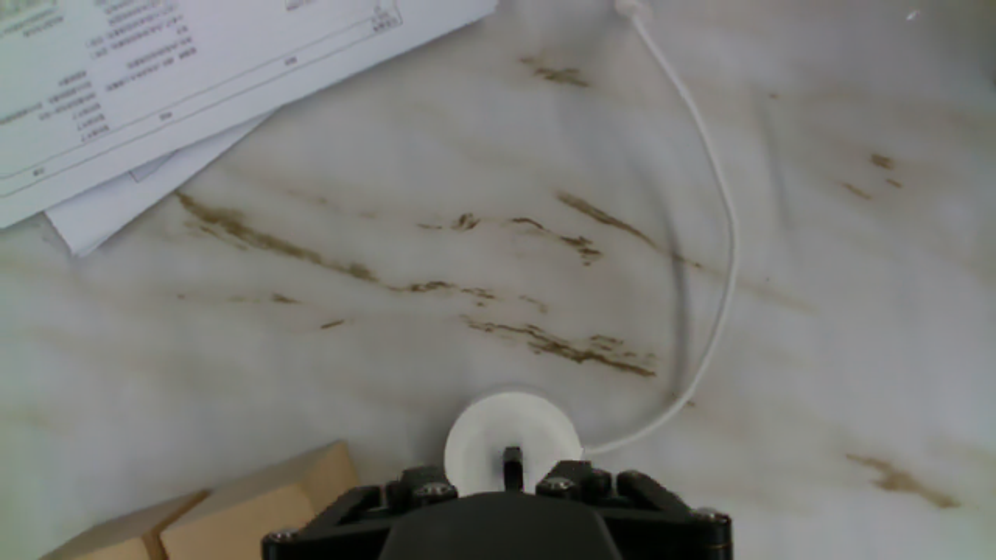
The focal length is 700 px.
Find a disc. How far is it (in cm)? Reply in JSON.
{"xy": [514, 419], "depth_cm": 30.3}
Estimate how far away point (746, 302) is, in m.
0.317
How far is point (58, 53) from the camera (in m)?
0.315
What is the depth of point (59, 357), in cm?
32.6
